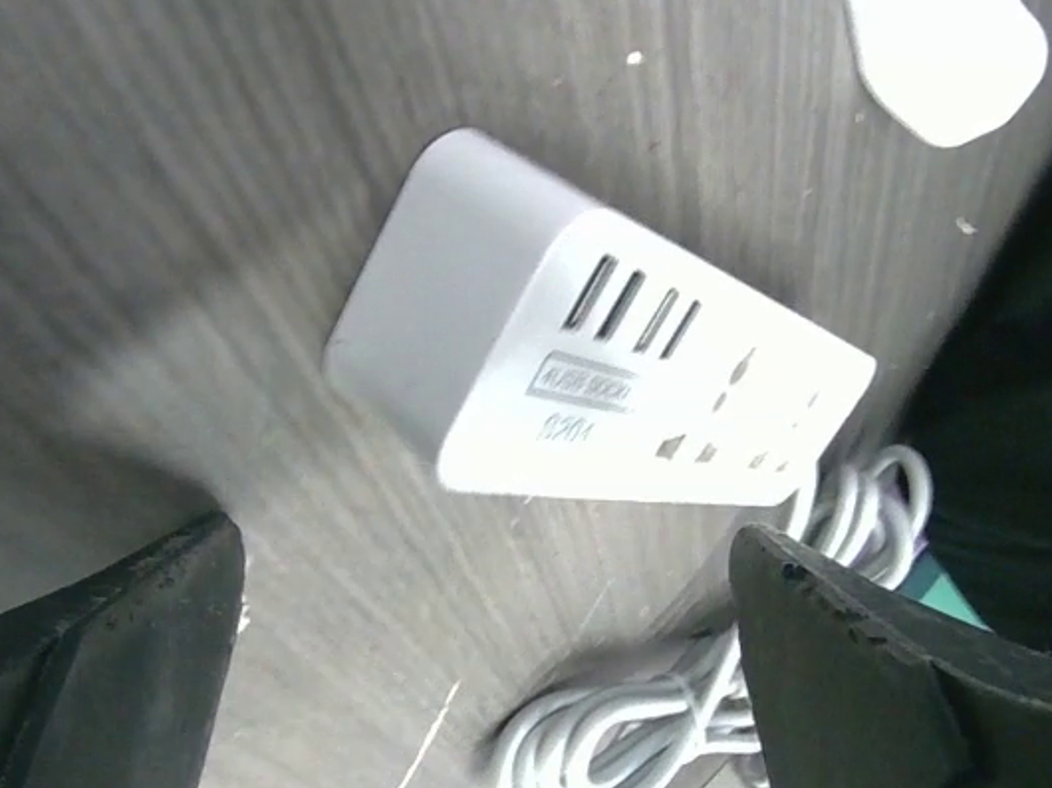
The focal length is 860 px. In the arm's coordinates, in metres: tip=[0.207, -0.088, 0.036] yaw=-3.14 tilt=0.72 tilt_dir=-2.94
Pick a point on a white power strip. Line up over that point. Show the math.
White power strip: pixel (574, 364)
Spot straight below the gripper: (382, 452)
Offset right in the picture: about 0.018 m
Offset up in the picture: about 0.031 m
Picture right, in the arm's axes = (cos(yaw), sin(yaw)) = (cos(-3.14), sin(-3.14)) = (-1.000, -0.002)
Picture up, in the arm's axes = (-sin(yaw), cos(yaw)) = (0.002, -1.000)
Move = offset right * picture right + offset up * picture up = 0.018 * (-1.000, -0.002) + 0.031 * (0.002, -1.000) = (-0.018, -0.031) m
New position = tip + move = (0.207, -0.088) + (-0.018, -0.031) = (0.189, -0.119) m
Distance to move = sqrt((-0.018)^2 + (-0.031)^2) = 0.036 m
Lined up before the move (within 0.02 m)? 0.036 >= 0.02, so no
